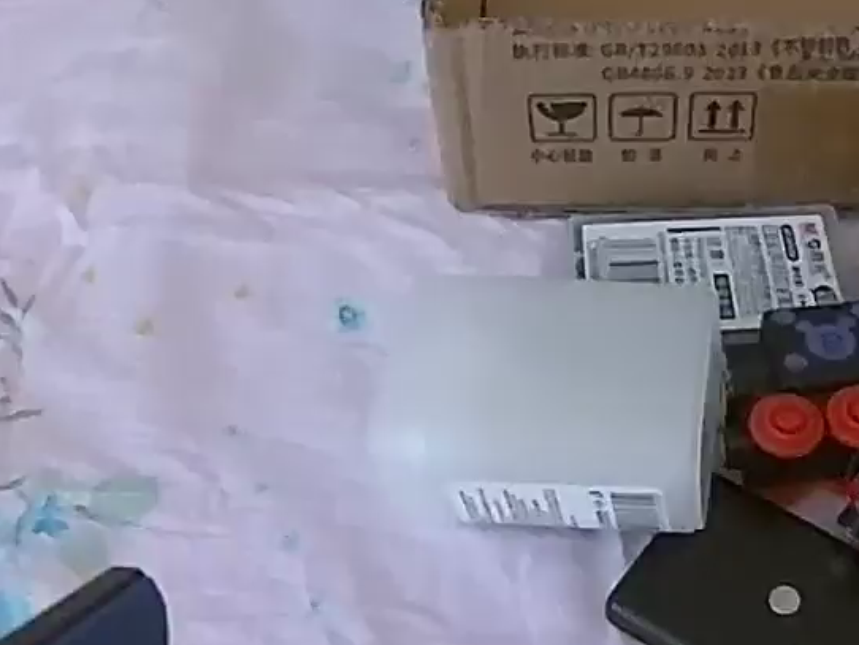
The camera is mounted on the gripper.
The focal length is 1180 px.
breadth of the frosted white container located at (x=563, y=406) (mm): 84
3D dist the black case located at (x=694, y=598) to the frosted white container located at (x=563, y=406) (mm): 60
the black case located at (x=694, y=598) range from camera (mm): 289
